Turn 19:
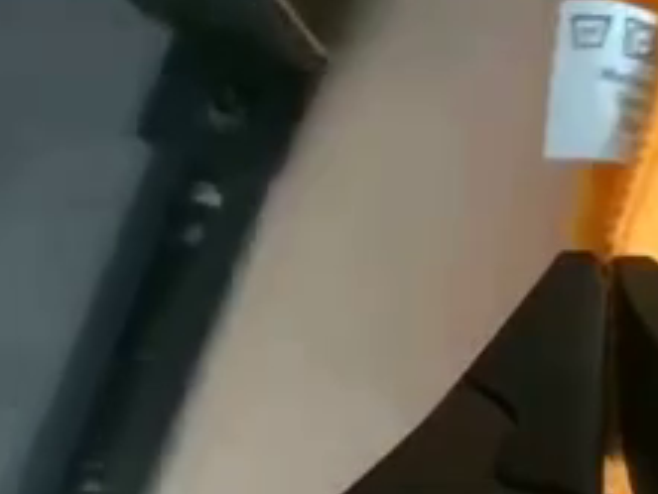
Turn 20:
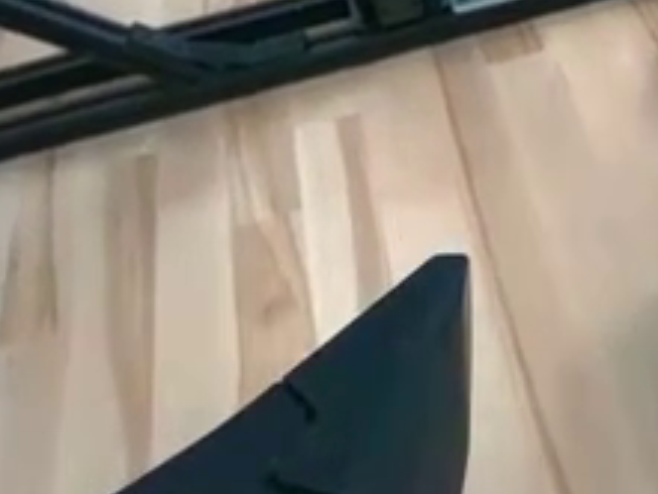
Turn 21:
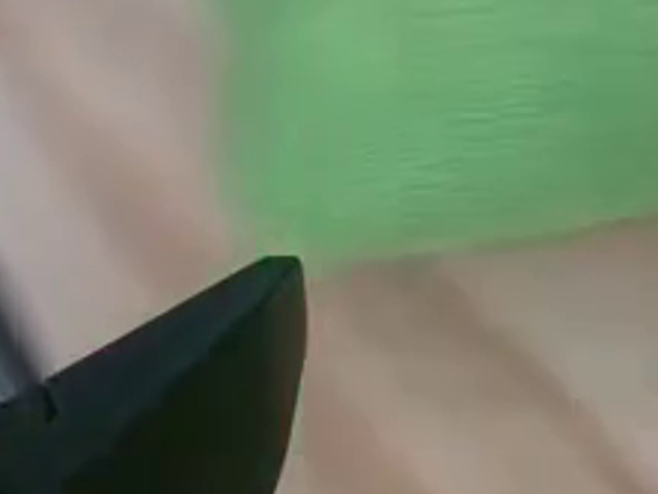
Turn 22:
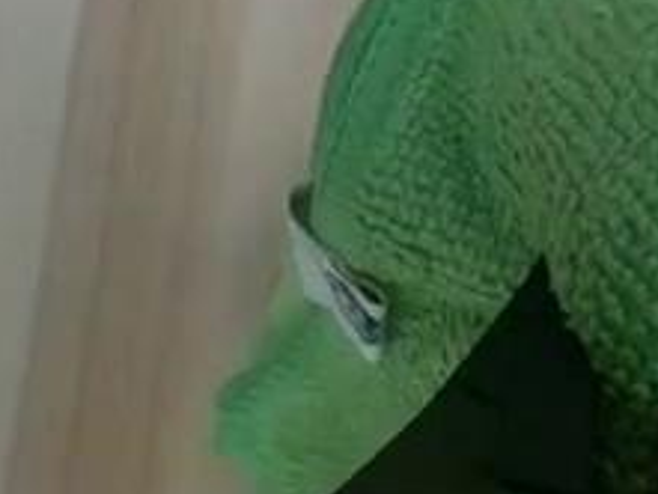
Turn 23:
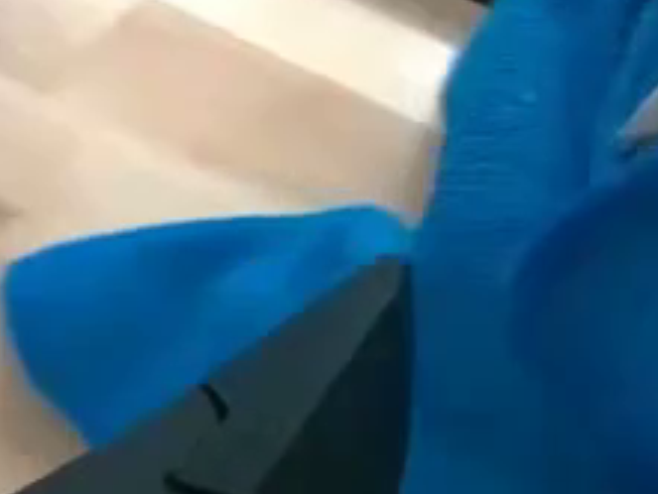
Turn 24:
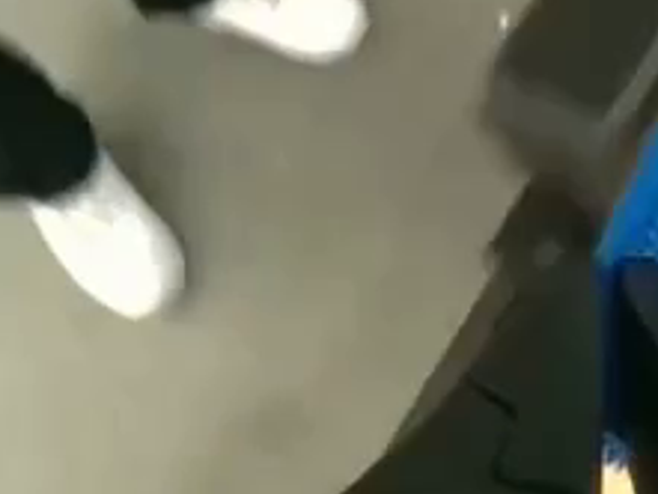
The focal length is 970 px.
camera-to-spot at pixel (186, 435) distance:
45.7 inches.
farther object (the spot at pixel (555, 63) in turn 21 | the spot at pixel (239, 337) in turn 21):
The spot at pixel (555, 63) in turn 21.
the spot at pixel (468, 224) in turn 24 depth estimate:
43.5 inches.
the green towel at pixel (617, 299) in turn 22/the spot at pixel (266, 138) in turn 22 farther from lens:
The spot at pixel (266, 138) in turn 22.
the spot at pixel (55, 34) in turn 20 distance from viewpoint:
24.5 inches.
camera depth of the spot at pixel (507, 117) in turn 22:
3.6 inches.
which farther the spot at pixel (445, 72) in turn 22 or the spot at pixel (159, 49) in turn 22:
The spot at pixel (159, 49) in turn 22.
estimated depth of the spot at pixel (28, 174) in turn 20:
26.7 inches.
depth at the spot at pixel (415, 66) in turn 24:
45.7 inches.
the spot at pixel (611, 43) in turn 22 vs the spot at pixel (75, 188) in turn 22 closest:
The spot at pixel (611, 43) in turn 22.
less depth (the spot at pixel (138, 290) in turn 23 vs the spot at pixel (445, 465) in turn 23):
The spot at pixel (445, 465) in turn 23.
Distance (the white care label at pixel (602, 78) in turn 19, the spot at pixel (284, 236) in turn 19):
2.6 inches.
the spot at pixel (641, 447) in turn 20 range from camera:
17.2 inches.
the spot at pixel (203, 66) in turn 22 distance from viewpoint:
7.9 inches.
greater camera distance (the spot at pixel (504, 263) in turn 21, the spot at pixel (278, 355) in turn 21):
The spot at pixel (504, 263) in turn 21.
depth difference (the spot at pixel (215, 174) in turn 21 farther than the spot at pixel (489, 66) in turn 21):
3.4 inches.
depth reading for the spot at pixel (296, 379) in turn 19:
6.2 inches.
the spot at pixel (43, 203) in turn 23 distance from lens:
9.7 inches.
